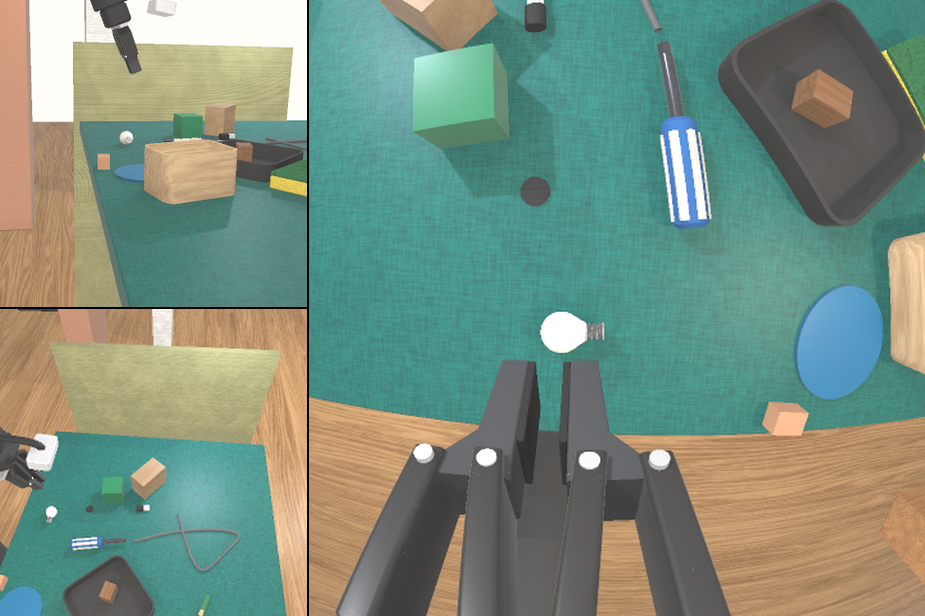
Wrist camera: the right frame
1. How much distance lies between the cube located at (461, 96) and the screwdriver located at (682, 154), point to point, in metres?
around 0.136 meters
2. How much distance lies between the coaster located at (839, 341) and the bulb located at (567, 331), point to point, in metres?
around 0.221 meters
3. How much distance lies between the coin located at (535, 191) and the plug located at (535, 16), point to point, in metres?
around 0.129 meters
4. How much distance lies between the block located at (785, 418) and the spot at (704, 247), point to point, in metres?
around 0.146 meters
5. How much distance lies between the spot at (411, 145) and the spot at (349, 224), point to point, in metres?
around 0.075 meters
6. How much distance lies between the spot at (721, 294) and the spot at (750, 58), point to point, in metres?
around 0.181 meters
